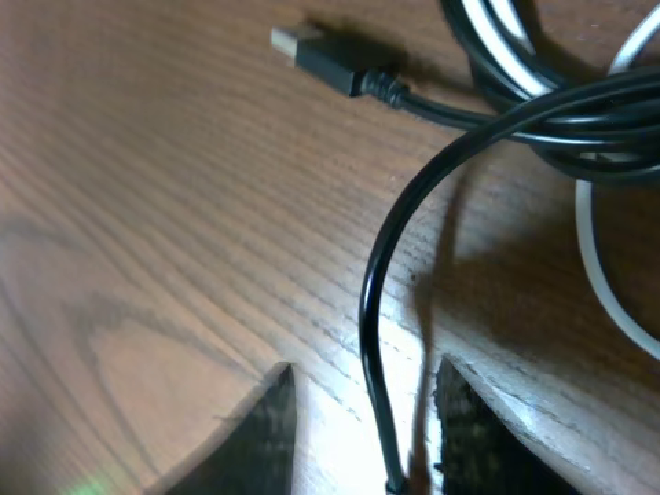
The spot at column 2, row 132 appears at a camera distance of 0.219 m.
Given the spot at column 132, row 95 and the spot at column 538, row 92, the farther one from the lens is the spot at column 132, row 95.
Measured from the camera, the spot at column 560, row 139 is 0.083 m away.
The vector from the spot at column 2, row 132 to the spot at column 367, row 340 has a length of 0.216 m.
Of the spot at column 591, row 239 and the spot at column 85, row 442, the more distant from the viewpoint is the spot at column 85, row 442.
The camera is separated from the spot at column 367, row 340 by 0.101 m.
